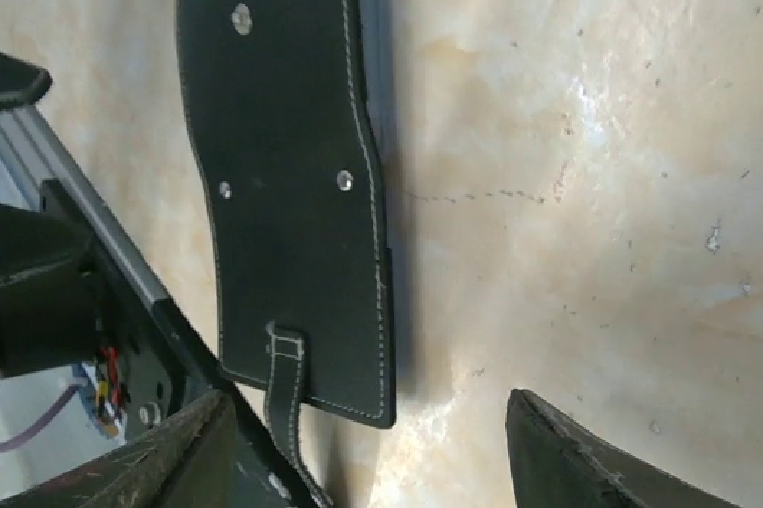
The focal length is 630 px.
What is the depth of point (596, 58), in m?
0.14
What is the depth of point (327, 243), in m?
0.20
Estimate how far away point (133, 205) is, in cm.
33.9
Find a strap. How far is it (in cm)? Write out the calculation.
Position in the image: (287, 344)
Edges: (273, 322), (307, 489)
Size in pixels = √((307 - 273)² + (489 - 322)²) = 170 px
Physical size ≈ 6.5 cm
Depth = focal length · physical size / size in pixels = 630 · 6.5 / 170 = 24.1 cm
